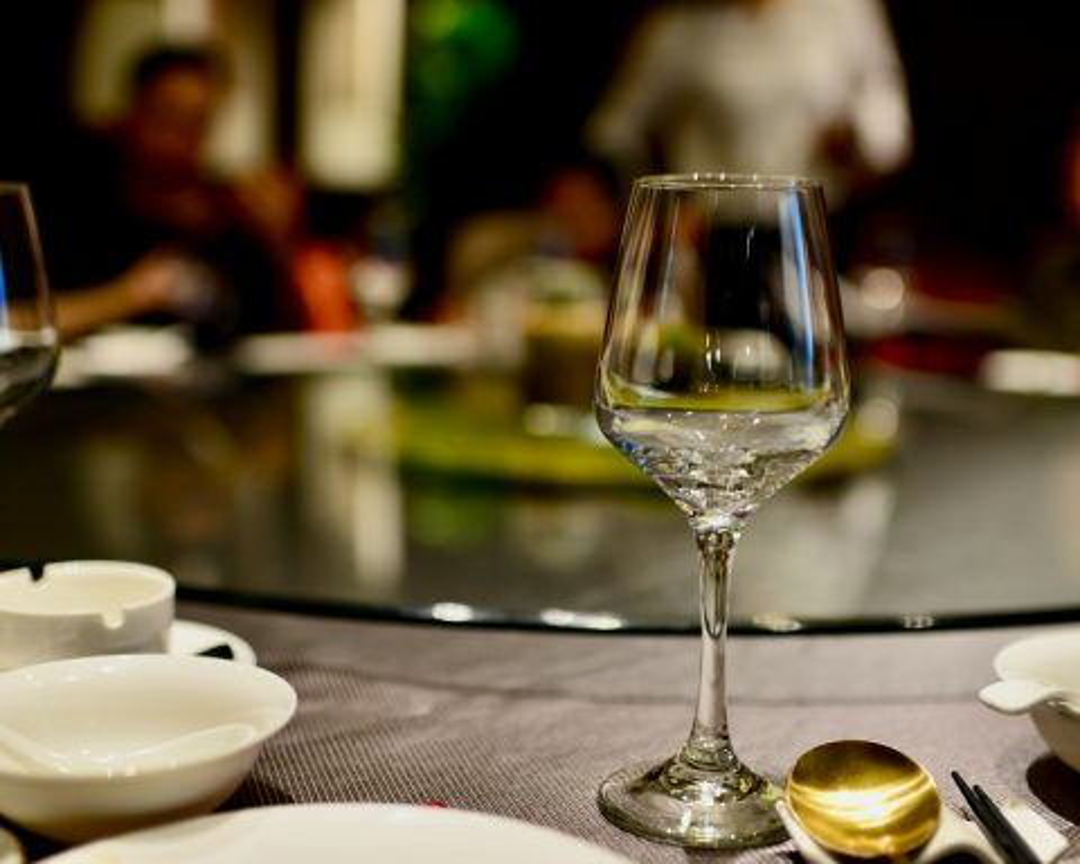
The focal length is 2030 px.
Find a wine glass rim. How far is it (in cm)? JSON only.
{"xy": [725, 181], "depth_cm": 65.7}
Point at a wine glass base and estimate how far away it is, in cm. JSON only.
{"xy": [694, 806], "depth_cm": 64.6}
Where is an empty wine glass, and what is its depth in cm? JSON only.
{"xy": [716, 430], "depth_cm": 66.5}
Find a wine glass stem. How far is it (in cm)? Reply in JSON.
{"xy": [714, 655], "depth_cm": 66.0}
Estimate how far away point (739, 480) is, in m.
0.659
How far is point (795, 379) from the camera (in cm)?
66.1
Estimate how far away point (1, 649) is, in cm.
68.5
